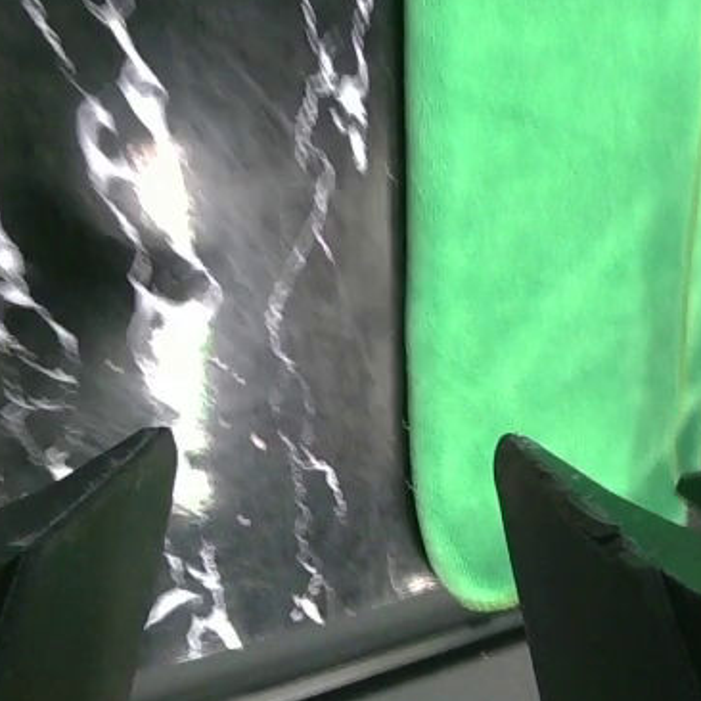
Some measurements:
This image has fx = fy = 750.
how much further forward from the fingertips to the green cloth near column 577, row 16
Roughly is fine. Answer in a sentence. The approach-axis offset between the TCP and the green cloth near column 577, row 16 is 0.18 meters.
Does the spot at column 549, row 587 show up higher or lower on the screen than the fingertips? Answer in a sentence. In the camera image, the spot at column 549, row 587 appears lower than the fingertips.
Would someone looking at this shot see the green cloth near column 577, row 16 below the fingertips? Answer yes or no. No.
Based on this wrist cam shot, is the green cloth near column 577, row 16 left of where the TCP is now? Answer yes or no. No
